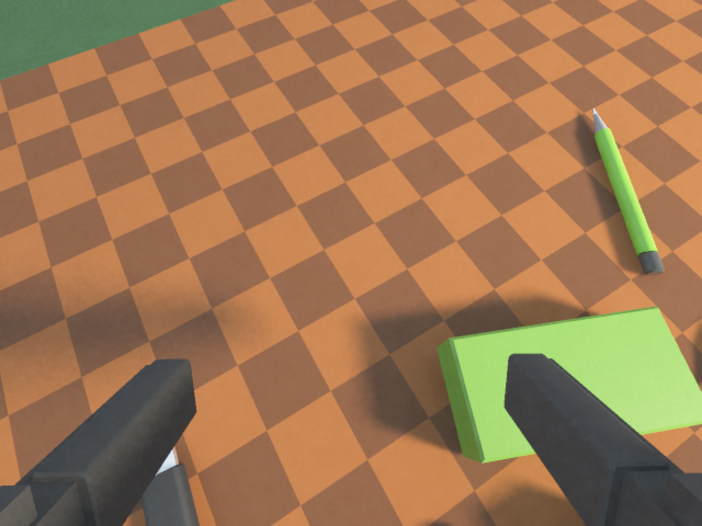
[request] Which one is more in the foreground, the block at (593, 353) or the pen at (627, 199)?
[reply] block
[request] From the camera, how far is point (191, 513) in metres?
[reply] 0.137
[request] Which of the plug at (170, 496) or point (210, 29) is the shorter distance from the camera?
[reply] plug at (170, 496)
[request] Quick one: point (530, 502) nearer the lens than point (1, 242)? Answer yes or no.
[reply] yes
